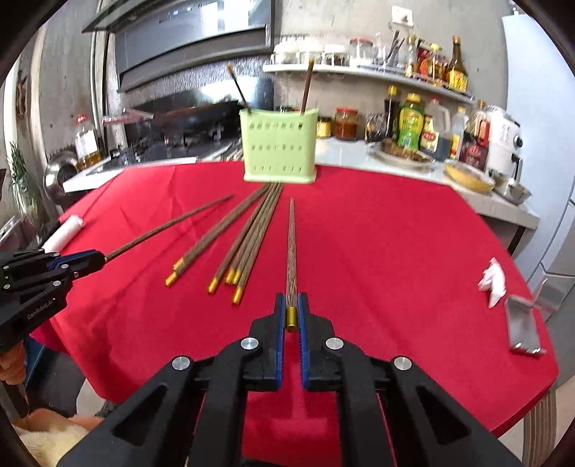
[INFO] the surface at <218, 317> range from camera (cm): 18.0
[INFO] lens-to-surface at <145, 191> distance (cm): 40.6
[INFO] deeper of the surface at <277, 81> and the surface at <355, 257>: surface at <277, 81>
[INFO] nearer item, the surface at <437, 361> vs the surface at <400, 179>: surface at <437, 361>
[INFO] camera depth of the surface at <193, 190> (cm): 39.0
